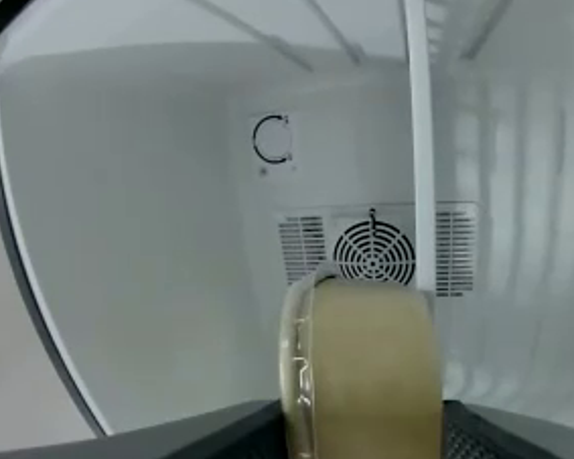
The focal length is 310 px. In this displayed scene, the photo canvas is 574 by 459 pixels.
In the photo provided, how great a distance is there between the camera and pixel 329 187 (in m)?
0.279

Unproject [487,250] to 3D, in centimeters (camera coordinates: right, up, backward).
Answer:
(18.0, -1.8, -23.7)

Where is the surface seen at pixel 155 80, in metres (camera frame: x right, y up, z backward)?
(-0.091, 0.099, -0.199)

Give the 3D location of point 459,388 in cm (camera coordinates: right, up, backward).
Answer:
(18.5, -18.0, -27.7)

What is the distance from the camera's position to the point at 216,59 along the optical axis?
19.2cm

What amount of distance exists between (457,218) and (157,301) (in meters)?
0.251

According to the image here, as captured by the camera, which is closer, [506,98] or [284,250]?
[506,98]

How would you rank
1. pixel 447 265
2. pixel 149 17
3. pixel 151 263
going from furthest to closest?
pixel 447 265 > pixel 151 263 > pixel 149 17

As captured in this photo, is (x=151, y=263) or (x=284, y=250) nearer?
(x=151, y=263)

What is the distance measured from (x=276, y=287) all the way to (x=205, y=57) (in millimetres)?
223

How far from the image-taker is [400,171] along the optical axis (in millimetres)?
251

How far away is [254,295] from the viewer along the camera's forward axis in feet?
1.068

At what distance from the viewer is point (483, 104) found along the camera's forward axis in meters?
0.209

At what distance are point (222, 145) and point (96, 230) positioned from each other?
143 millimetres

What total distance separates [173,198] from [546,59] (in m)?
0.302

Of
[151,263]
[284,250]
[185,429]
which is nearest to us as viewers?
[185,429]

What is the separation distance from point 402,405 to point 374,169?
8.58 inches

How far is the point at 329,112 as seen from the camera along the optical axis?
0.860 ft

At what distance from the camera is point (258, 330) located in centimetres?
32.3

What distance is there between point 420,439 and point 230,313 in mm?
237

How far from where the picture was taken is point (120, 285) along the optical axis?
19.2 centimetres

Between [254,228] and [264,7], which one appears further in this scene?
[254,228]

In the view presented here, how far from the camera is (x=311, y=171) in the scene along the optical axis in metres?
0.282
